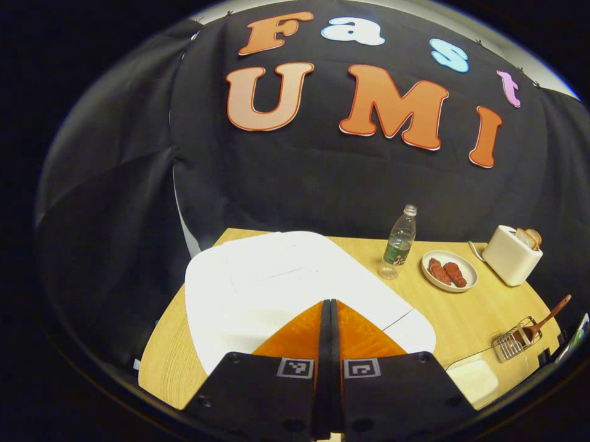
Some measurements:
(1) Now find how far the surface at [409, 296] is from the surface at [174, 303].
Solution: Straight line: 587 millimetres.
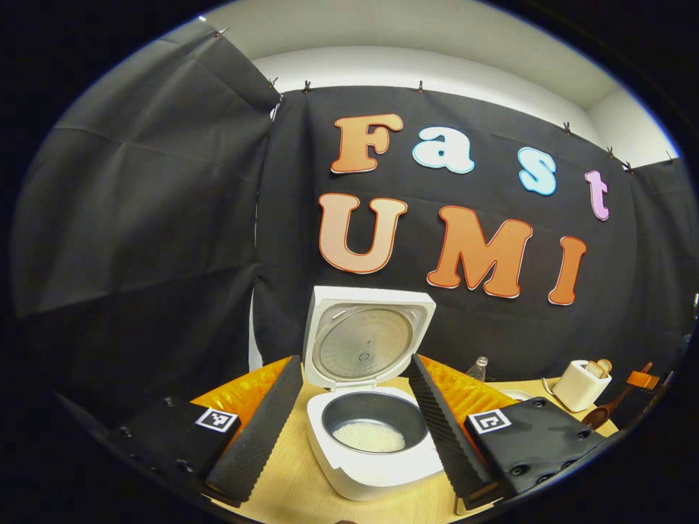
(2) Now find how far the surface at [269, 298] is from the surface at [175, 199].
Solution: Straight line: 607 millimetres.
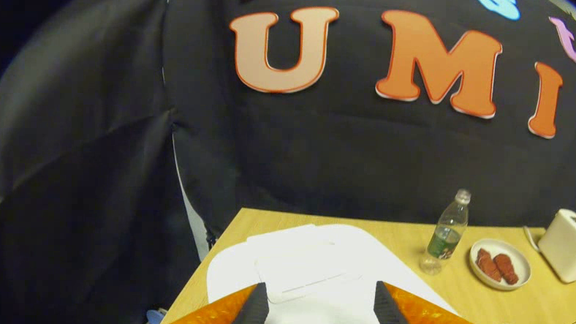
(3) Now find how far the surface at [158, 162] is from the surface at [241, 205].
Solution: Straight line: 362 millimetres.
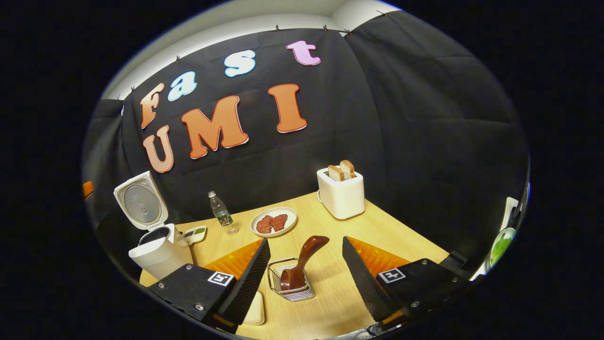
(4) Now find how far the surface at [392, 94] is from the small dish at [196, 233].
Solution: Straight line: 1338 millimetres.
